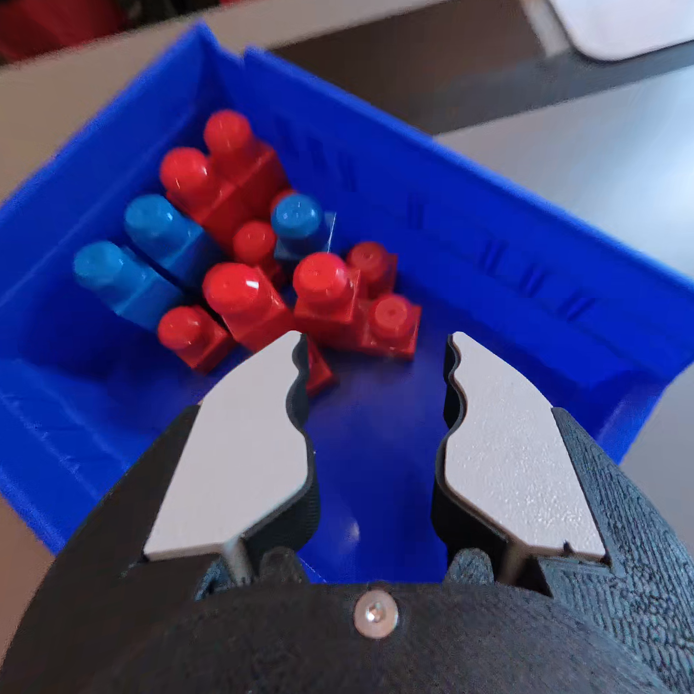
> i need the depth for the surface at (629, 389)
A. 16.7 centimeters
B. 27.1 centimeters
A
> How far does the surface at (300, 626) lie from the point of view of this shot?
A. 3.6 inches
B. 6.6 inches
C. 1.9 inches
C
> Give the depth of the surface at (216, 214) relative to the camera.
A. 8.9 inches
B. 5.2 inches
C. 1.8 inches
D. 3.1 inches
A
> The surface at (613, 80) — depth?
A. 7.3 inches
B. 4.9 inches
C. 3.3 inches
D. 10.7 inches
D
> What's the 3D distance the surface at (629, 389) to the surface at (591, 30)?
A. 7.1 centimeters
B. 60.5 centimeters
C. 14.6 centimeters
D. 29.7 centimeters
D
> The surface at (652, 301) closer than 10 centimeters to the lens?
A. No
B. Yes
A
